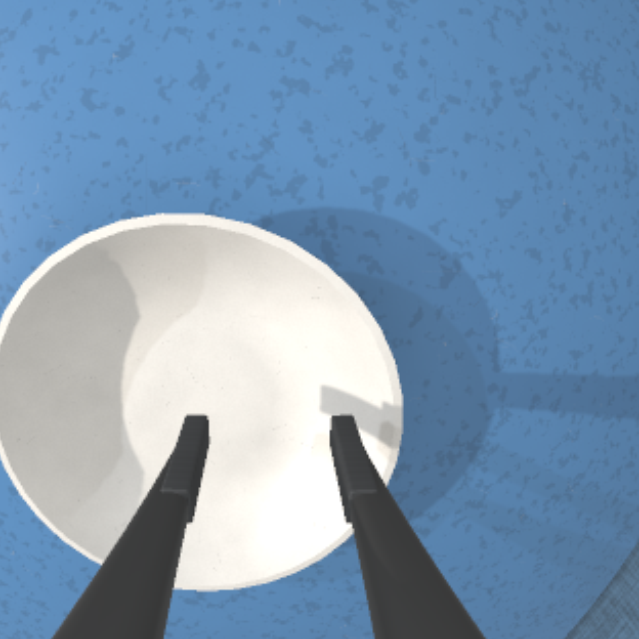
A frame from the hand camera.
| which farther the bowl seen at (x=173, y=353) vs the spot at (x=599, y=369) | the spot at (x=599, y=369) |
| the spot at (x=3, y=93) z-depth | 12.7 cm |
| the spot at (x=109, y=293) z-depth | 14.1 cm |
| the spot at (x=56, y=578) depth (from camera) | 18.4 cm |
